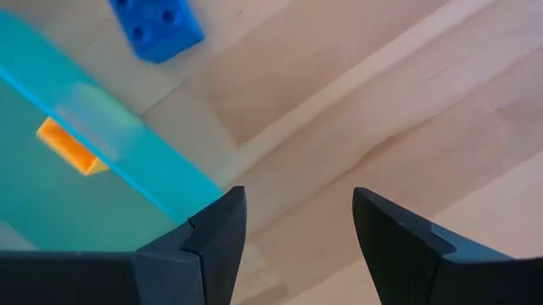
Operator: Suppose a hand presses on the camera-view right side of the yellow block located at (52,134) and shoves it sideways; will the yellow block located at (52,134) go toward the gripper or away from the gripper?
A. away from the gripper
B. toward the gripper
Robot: A
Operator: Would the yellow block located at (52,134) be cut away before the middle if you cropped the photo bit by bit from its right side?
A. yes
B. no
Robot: B
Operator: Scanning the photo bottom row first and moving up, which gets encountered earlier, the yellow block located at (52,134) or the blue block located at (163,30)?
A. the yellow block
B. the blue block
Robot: A
